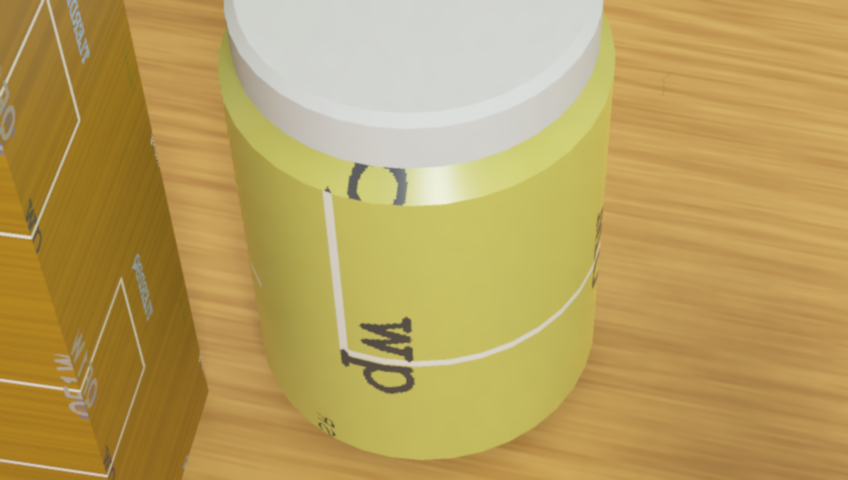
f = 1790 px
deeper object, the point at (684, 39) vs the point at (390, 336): the point at (684, 39)
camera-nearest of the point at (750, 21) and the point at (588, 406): the point at (588, 406)
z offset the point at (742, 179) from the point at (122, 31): 136 millimeters
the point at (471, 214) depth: 339 millimeters
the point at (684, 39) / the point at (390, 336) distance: 167 millimeters
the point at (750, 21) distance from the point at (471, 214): 188 millimeters
